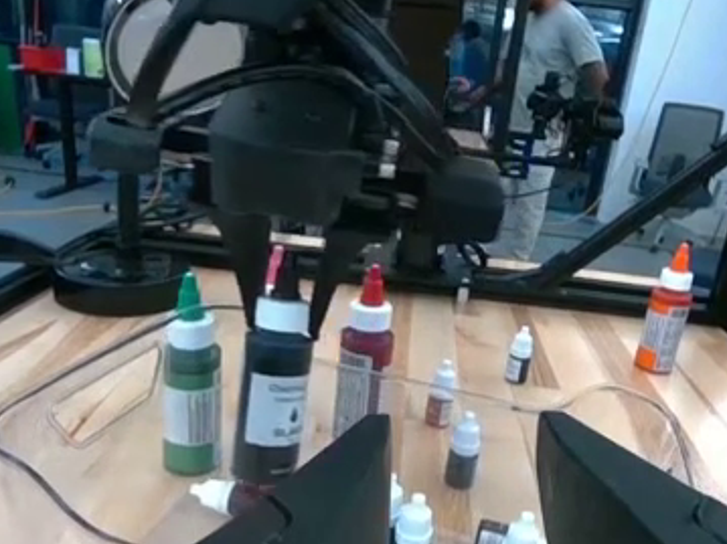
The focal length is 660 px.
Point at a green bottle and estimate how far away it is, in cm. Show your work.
Pixel: (187, 375)
Endpoints: (191, 272), (191, 476)
Apparent size = 476 - 272 = 204 px
True size ~ 12.3 cm
Depth = focal length * true size / apparent size = 660 * 12.3 / 204 = 39.8 cm
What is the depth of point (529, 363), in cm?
57.2
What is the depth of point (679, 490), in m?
0.076
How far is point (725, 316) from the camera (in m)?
0.792
